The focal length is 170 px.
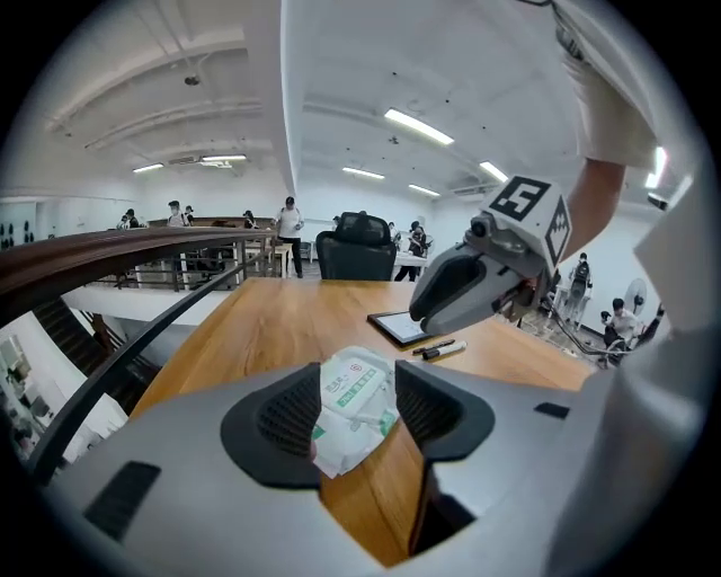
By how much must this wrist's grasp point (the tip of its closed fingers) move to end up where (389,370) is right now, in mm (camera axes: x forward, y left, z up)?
(121, -38, -76)

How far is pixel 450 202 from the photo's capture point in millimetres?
5575

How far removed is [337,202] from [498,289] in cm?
594.2

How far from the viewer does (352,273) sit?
99.5cm

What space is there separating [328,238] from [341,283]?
0.28 metres

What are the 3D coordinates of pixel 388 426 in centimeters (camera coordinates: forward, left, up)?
(15.5, -3.4, -16.3)

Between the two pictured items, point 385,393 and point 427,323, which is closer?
point 427,323

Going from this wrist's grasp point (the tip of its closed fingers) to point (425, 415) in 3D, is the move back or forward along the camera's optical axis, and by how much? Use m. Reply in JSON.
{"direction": "back", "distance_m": 0.050}

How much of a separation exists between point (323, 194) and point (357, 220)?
16.637 ft

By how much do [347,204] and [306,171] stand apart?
5.778 ft

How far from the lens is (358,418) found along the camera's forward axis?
0.523 feet

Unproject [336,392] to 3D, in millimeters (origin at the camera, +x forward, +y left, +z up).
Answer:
(185, 26, -135)

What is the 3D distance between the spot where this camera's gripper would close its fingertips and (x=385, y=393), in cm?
13.0

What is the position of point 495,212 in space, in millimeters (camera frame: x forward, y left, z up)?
(142, -145, 74)

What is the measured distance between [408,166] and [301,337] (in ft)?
19.71

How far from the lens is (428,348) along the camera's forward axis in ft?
1.16

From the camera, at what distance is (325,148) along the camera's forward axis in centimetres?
398.6

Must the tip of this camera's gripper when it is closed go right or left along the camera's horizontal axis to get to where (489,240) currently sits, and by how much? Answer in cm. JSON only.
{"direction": "right", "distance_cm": 13.2}

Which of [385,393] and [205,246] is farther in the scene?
[205,246]

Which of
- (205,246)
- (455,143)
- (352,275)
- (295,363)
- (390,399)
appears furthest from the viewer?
(455,143)

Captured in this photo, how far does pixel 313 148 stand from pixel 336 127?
1200 mm

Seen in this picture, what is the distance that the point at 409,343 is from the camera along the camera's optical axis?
37.1 centimetres

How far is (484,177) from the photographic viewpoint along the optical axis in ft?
12.61

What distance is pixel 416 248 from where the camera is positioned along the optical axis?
347.2 cm

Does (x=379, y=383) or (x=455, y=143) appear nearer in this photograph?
(x=379, y=383)

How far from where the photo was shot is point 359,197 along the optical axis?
18.109 feet

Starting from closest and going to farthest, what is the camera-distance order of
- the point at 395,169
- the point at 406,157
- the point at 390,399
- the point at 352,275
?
the point at 390,399, the point at 352,275, the point at 406,157, the point at 395,169
